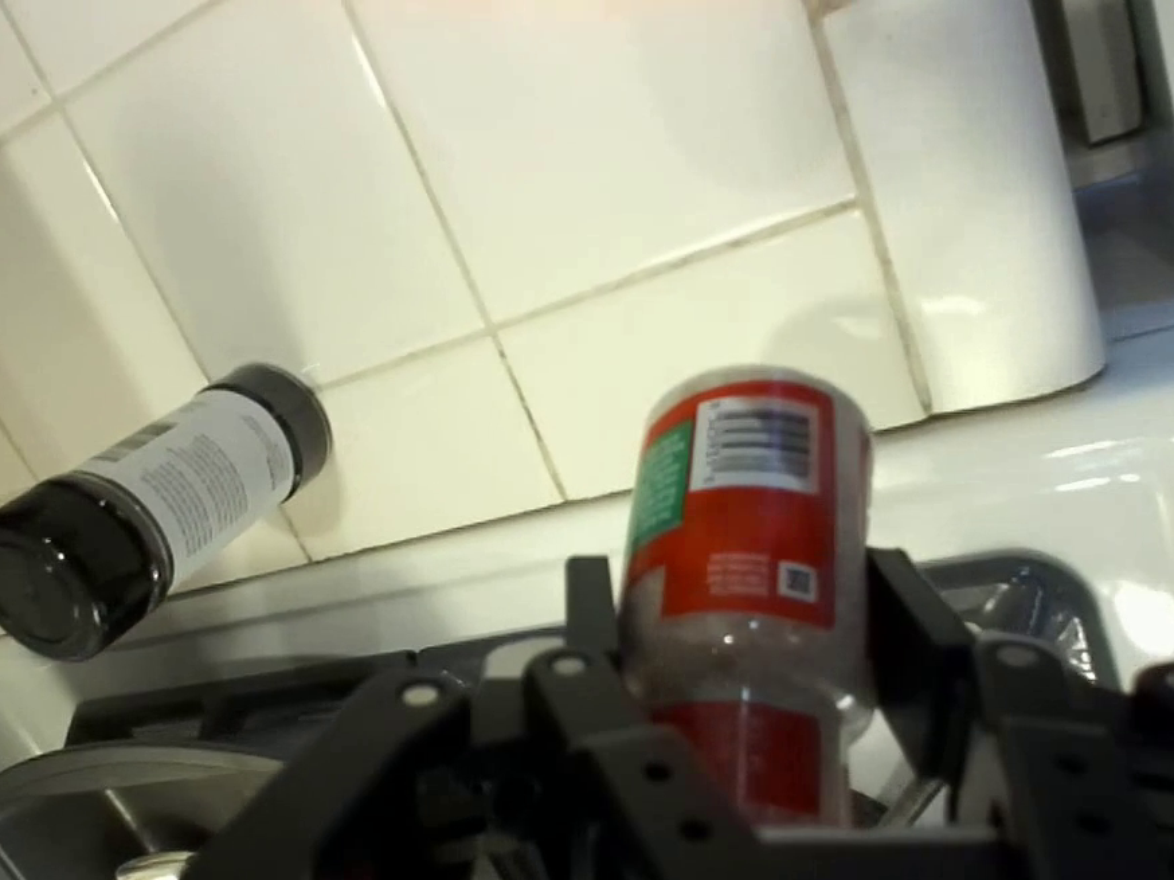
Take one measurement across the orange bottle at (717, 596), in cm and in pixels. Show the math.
Actual size ≈ 3.7 cm
Opposite edges: (620, 598), (866, 594)
Apparent size = √((866 − 620)² + (598 − 594)²) = 246 px
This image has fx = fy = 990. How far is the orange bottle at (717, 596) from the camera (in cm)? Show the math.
Distance = focal length × actual size / apparent size = 990 × 3.7 / 246 = 14.9 cm
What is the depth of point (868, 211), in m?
0.245
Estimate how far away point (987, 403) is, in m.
0.256
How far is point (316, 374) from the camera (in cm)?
32.7
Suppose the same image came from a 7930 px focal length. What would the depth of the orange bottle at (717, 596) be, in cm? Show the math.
Distance = focal length × actual size / apparent size = 7930 × 3.7 / 246 = 119.3 cm
